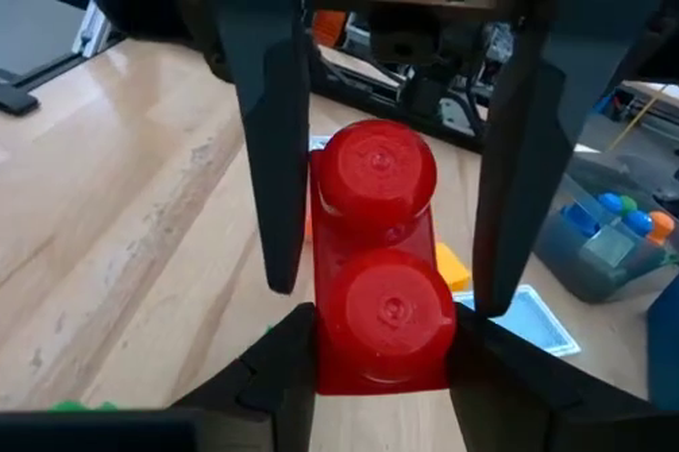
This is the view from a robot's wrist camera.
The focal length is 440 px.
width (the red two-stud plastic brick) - 1.1 inches
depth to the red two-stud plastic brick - 3.5 inches
